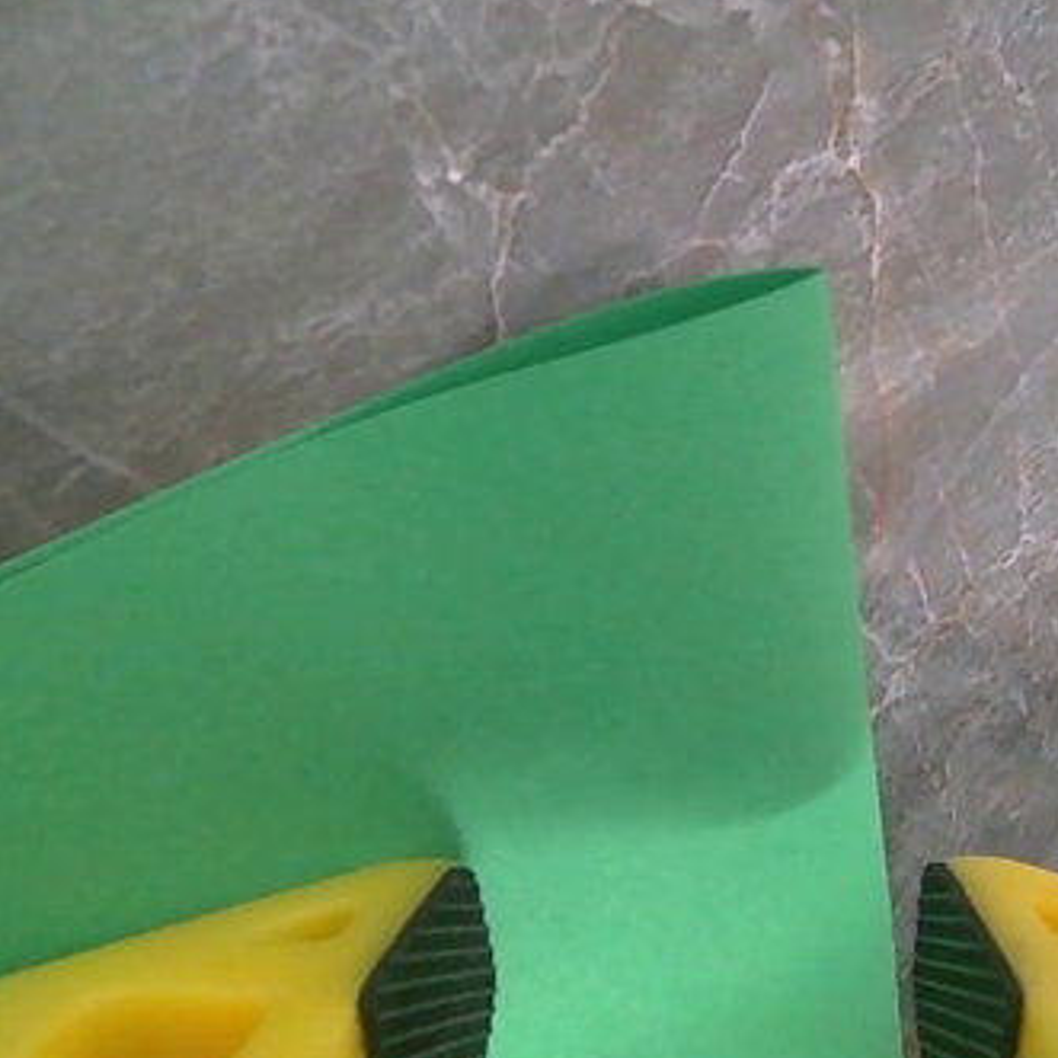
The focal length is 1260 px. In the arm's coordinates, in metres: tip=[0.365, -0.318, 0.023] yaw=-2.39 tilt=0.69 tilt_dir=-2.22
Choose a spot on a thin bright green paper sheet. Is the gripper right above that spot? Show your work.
Thin bright green paper sheet: pixel (519, 618)
Where the gripper would land: (618, 852)
Error right in the image ≈ -0.008 m
Error up in the image ≈ 0.024 m
Image right, in the arm's axes = (cos(yaw), sin(yaw)) = (cos(-2.39), sin(-2.39)) = (-0.731, -0.683)
Image up, in the arm's axes = (-sin(yaw), cos(yaw)) = (0.683, -0.731)
Move = error right × image right + error up × image up = -0.008 × (-0.731, -0.683) + 0.024 × (0.683, -0.731) = (0.022, -0.012) m
Target = tip + move = (0.365, -0.318) + (0.022, -0.012) = (0.387, -0.330) m
Length of the move = √(0.022² + (-0.012)²) = 0.025 m
Lined up (within 0.02 m)? 0.025 ≥ 0.02, so no
